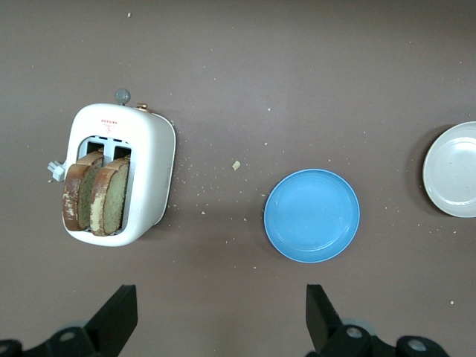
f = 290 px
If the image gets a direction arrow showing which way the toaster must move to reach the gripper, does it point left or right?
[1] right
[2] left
[1]
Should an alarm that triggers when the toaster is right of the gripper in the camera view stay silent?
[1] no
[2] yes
[2]
